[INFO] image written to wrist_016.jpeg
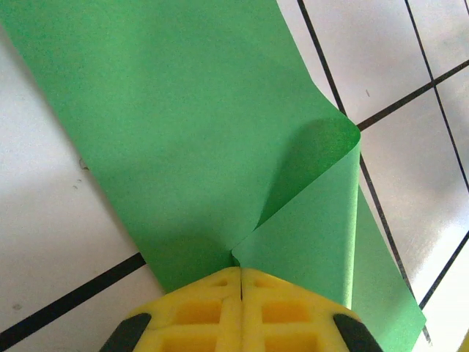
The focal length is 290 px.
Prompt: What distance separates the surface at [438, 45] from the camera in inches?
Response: 7.8 inches

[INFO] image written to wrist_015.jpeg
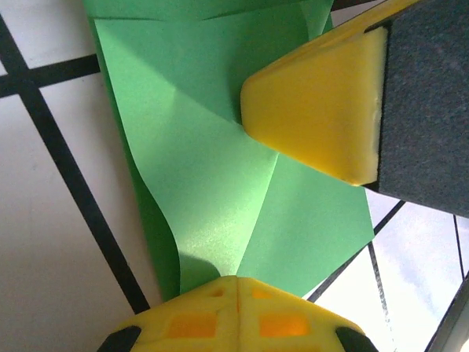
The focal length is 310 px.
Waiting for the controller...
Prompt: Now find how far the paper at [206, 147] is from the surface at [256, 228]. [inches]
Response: 1.3 inches

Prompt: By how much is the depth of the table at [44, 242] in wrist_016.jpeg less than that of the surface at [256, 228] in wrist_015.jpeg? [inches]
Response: 1.2 inches

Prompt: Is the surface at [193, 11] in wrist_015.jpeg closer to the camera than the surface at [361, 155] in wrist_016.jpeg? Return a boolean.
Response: True

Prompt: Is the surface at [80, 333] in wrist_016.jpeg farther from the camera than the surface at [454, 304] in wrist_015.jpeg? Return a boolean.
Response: False

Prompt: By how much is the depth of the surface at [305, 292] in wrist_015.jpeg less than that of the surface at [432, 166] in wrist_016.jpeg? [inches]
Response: 2.3 inches

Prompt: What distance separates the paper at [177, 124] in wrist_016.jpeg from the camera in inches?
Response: 3.6 inches

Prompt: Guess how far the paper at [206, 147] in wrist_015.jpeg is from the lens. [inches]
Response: 3.4 inches

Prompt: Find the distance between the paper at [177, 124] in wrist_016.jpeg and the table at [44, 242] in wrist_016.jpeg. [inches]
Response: 1.9 inches

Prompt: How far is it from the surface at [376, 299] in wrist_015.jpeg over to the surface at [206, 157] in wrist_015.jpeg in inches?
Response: 4.6 inches

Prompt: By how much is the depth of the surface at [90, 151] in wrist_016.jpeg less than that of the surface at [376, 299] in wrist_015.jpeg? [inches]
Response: 2.8 inches

